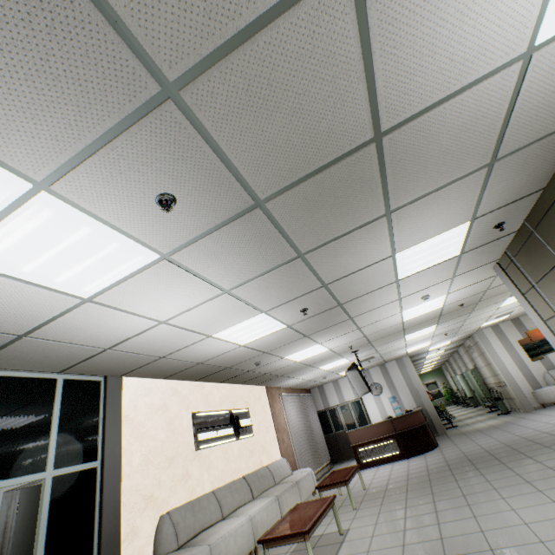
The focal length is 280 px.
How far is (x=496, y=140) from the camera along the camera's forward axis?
2.39 m

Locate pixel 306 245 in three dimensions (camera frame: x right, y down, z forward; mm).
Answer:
(311, -339, 2973)

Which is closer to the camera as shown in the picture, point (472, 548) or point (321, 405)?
point (472, 548)

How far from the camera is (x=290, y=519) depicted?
4.37 m

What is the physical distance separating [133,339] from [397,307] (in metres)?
4.95

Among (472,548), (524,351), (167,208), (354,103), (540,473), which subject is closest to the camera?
(354,103)

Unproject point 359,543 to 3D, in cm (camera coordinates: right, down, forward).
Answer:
(124, 401, 418)

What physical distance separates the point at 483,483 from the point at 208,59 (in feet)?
23.8

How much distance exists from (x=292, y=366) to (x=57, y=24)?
26.3 feet

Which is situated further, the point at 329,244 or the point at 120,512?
the point at 120,512

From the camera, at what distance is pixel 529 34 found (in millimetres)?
1670

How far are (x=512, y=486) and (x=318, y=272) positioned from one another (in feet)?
16.0

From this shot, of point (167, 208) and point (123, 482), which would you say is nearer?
point (167, 208)

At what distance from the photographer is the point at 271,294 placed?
3.75 m

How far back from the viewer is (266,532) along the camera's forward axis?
4055 mm

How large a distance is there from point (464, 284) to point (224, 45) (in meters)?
6.14

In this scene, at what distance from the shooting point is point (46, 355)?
139 inches

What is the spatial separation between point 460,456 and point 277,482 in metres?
4.86

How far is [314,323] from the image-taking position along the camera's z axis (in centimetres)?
526

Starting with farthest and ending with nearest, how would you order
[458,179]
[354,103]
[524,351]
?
[524,351], [458,179], [354,103]

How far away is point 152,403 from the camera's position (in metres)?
5.34

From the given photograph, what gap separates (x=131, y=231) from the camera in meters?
2.17

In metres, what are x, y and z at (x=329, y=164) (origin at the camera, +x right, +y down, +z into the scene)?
(0.40, -0.87, 2.13)
